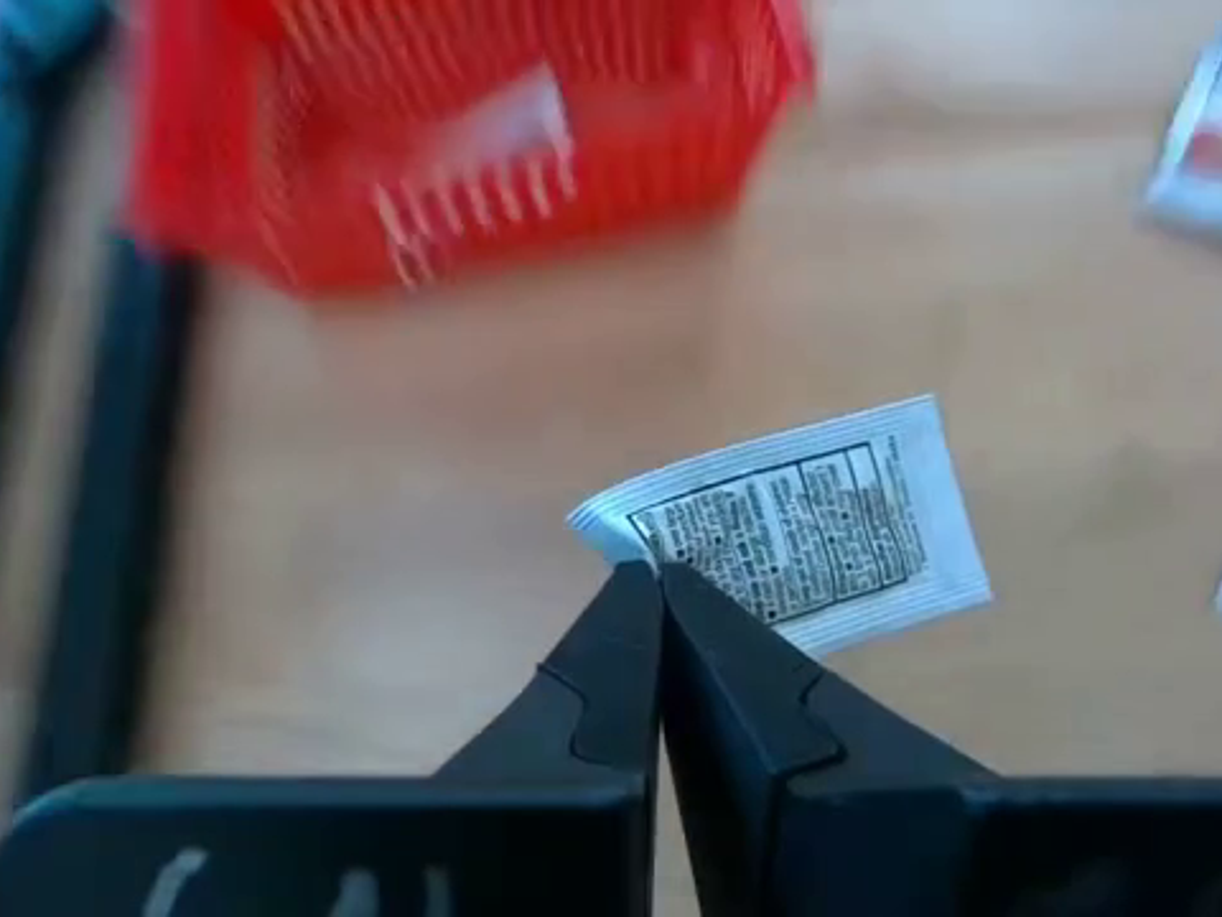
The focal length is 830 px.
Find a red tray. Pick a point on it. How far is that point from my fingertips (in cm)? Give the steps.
Where the fingertips would meet: at (666, 610), depth ≈ 11.0 cm
Red tray: at (459, 115), depth ≈ 24.3 cm
Forward = object depth - fingertip depth = 24.3 - 11.0 = 13.3 cm
Right of the fingertips ≈ -4.9 cm
Down from the fingertips ≈ -12.2 cm
Straight-line distance = sqrt(forward^2 + right^2 + down^2) = sqrt(13.3^2 + (-4.9)^2 + (-12.2)^2) = 18.7 cm
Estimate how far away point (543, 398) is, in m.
0.210
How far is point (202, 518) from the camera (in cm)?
21.3
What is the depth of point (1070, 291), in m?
0.199
